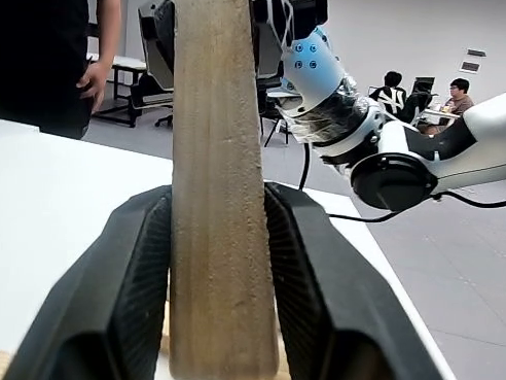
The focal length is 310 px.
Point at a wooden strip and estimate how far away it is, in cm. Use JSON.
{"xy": [222, 295], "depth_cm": 8.1}
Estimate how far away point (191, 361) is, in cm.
7.8
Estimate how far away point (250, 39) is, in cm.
10.7
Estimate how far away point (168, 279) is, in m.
0.082
